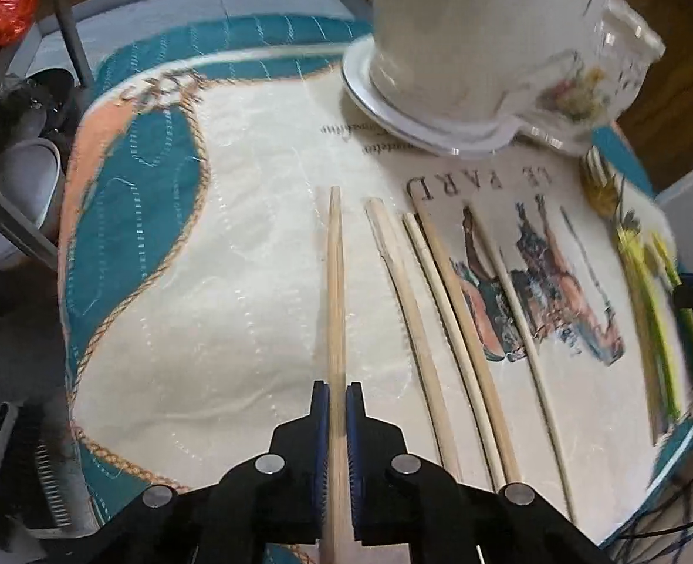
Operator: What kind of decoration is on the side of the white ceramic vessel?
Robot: A floral design
Operator: Could you work out the distance between the spot at (628,390) and the white ceramic holder near (480,46)? (in cm)
Robot: 19.9
Operator: please estimate depth for the spot at (266,360)
(in cm)
Robot: 12.6
Operator: I'd like the distance from the camera to the white ceramic holder near (480,46). (in cm)
Robot: 10.5
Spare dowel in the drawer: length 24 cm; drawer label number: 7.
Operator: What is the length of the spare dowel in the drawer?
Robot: The spare dowel in the drawer is 24 cm long.
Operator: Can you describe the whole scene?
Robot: A black gripper reaches over a padded surface covered in cream and teal fabric, with several thin wooden sticks laid out on it. A white ceramic vessel with floral decoration stands on a saucer-like base at the top, and forks and other utensils with yellow-green handles lie on the right. Parts of metal legs and some dark clutter are visible around the edges.
Operator: Depth estimate for the spot at (274,84), please. (in cm)
Robot: 17.2
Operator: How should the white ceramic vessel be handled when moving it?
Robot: Gently, keeping it upright and supported
